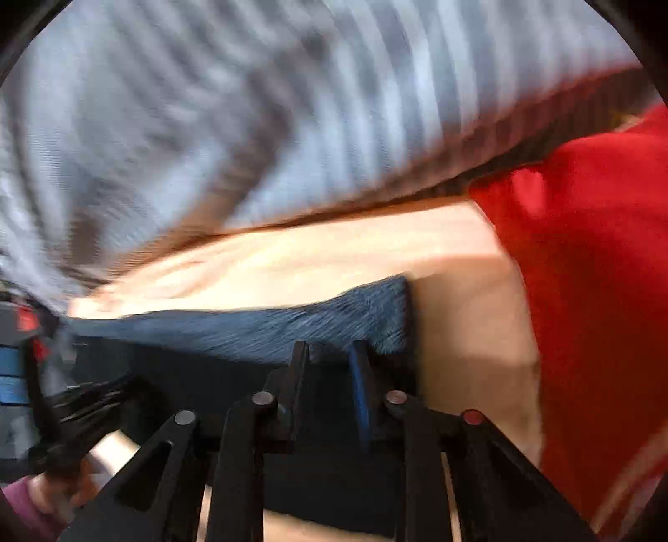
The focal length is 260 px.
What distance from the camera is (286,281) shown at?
0.195 metres

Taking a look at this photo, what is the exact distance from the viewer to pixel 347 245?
186 millimetres

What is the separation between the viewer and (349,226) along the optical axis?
0.188 m

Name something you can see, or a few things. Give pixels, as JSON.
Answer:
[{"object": "patterned band", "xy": [317, 325]}, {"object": "black fabric", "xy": [209, 375]}, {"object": "red garment", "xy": [593, 292]}]

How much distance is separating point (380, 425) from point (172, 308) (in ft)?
0.817

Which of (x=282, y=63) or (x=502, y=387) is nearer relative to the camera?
(x=282, y=63)

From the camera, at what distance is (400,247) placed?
171 millimetres

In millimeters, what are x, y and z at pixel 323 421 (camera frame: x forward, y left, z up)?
(140, 4, -85)

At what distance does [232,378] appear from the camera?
16.9 centimetres

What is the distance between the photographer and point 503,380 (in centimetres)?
12.5

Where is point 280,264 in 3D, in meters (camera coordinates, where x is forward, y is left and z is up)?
(0.199, 0.039, 0.014)

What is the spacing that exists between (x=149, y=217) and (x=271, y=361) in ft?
0.478

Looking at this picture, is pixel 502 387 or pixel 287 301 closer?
pixel 502 387

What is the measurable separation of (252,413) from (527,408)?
0.535 feet

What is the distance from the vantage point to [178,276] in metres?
0.235

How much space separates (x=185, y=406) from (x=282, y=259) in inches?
5.87

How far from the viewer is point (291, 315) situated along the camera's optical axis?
17.2 cm

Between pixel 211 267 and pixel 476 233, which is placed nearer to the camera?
pixel 476 233
